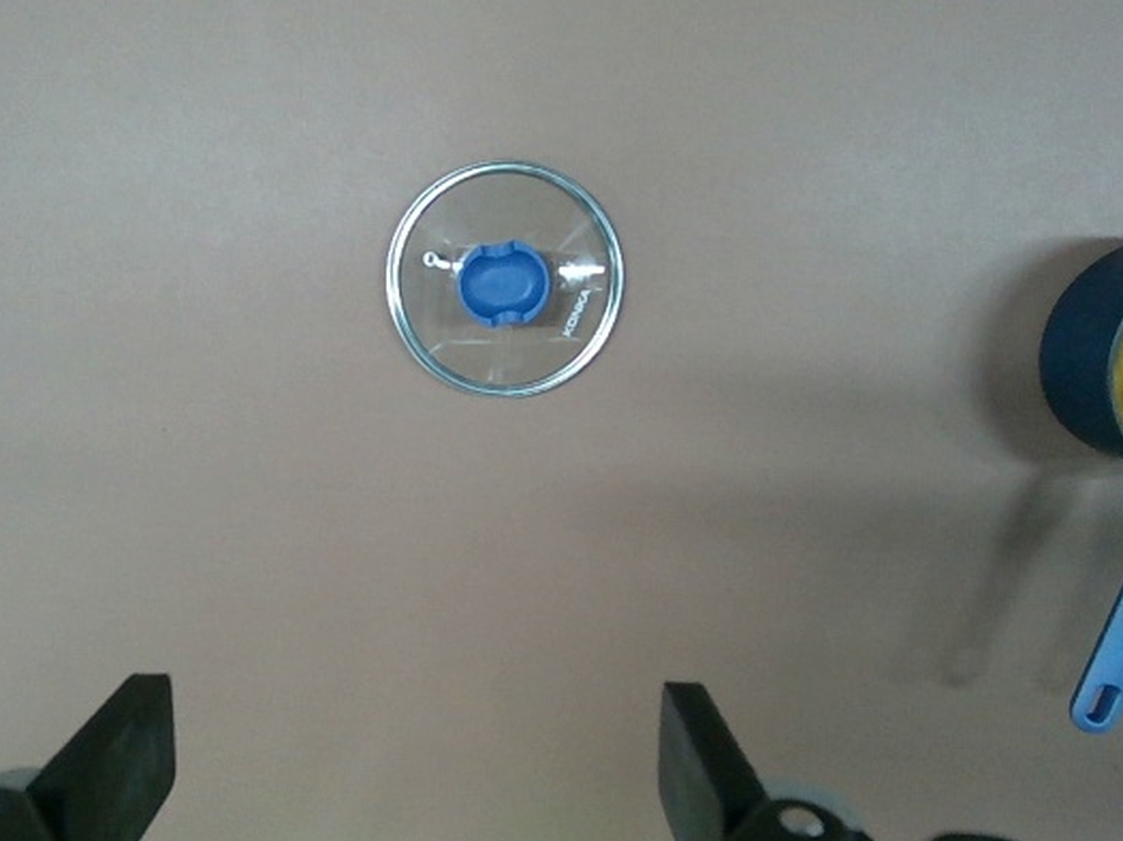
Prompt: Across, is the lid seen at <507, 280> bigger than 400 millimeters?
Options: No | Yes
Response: No

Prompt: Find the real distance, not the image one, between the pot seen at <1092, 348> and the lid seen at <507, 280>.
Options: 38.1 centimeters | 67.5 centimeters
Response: 38.1 centimeters

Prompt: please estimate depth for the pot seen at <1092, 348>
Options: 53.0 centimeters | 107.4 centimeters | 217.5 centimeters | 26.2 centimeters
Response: 53.0 centimeters

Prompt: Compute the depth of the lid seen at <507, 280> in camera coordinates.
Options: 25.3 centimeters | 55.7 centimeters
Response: 55.7 centimeters

